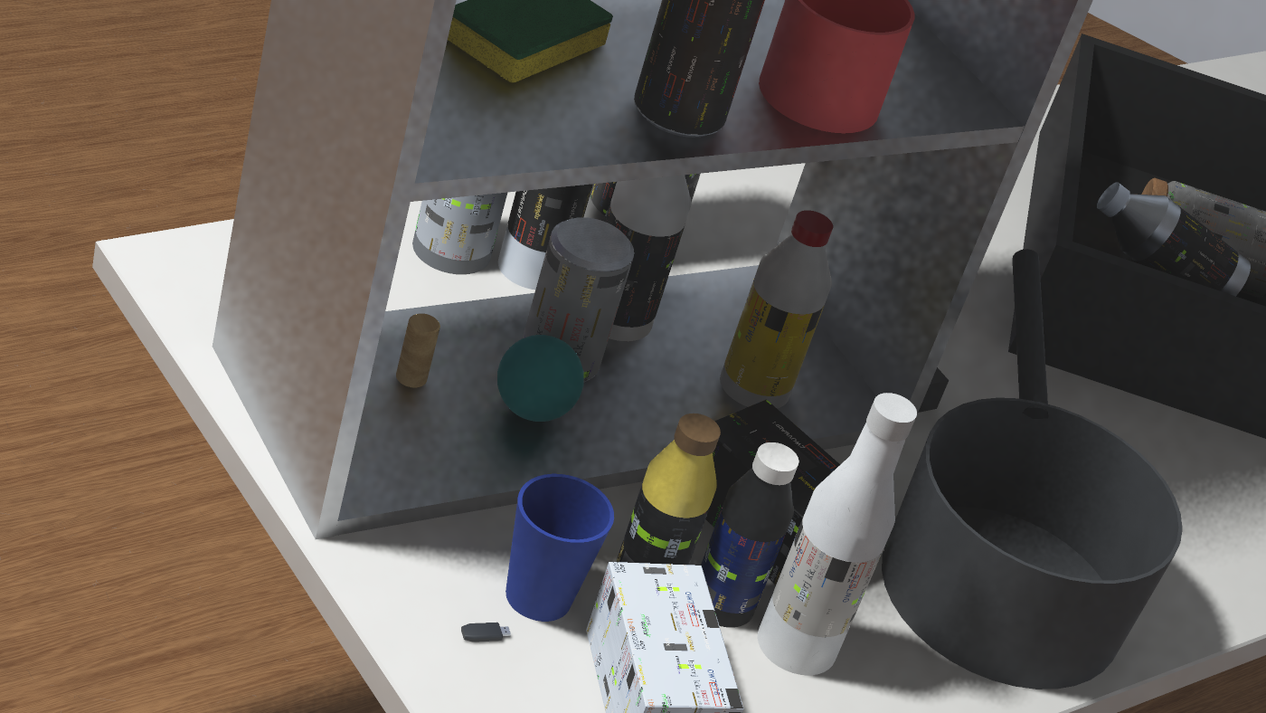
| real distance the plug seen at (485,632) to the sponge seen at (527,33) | 0.42 metres. |
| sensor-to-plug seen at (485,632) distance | 1.58 metres. |
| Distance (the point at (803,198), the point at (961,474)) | 0.30 metres. |
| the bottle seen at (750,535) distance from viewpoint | 1.60 metres. |
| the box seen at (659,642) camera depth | 1.53 metres. |
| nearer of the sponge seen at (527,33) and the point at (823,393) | The sponge seen at (527,33). |
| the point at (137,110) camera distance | 3.11 metres. |
